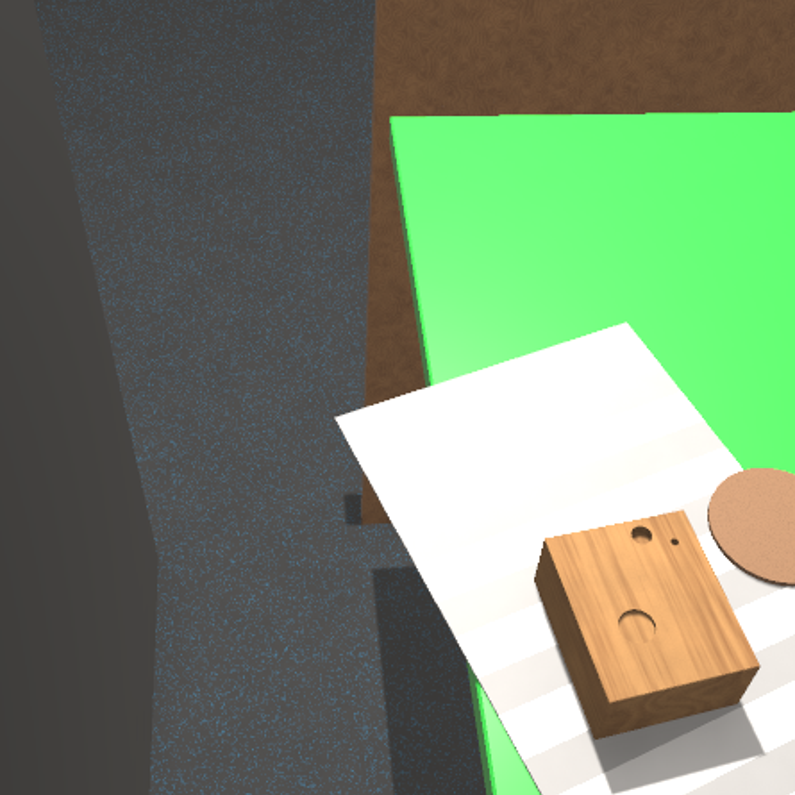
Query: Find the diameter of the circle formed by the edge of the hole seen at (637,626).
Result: roughly 0.9 inches
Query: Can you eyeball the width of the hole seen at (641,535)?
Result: roughly 0.5 inches
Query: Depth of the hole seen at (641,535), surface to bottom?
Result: roughly 0.3 inches
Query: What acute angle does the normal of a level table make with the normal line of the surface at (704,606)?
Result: roughly 0°
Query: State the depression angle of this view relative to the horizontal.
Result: roughly 50°
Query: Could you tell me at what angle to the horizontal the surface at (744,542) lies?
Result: roughly 0°
